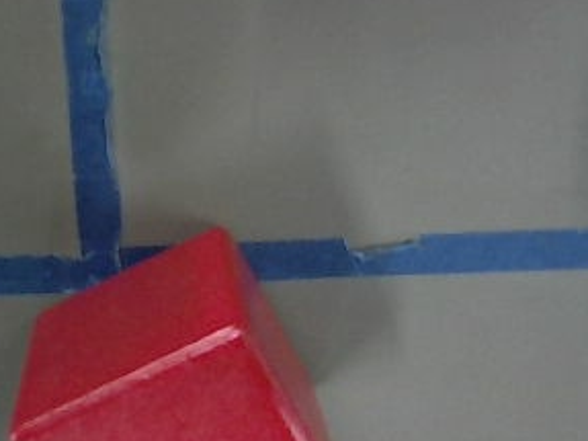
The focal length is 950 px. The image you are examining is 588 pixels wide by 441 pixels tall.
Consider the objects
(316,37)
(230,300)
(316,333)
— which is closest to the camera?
(230,300)

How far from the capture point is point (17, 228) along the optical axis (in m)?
0.205

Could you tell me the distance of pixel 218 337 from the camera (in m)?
0.167

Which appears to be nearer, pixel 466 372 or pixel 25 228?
pixel 25 228

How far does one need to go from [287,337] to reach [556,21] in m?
0.089

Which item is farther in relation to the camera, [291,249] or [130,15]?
[291,249]

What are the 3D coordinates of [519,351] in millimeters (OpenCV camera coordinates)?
(52, 30, 231)

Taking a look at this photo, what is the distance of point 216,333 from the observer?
0.168 meters

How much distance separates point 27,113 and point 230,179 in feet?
0.151

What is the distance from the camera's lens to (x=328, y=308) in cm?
22.1

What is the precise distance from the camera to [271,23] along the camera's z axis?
195 millimetres

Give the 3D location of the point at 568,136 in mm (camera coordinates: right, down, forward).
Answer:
(58, -18, 213)

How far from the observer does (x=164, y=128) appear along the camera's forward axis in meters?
0.200

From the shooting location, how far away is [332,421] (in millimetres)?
233

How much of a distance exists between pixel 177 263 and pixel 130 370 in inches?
1.38

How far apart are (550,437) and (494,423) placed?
1.4 centimetres

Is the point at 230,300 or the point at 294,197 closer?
the point at 230,300

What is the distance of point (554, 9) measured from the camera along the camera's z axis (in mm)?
202

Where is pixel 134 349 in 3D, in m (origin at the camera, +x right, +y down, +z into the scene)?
(-0.030, 0.024, 0.175)

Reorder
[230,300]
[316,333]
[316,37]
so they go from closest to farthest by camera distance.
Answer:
[230,300] < [316,37] < [316,333]

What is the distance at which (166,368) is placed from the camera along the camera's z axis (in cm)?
16.7

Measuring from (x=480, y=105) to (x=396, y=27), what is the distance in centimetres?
2.5
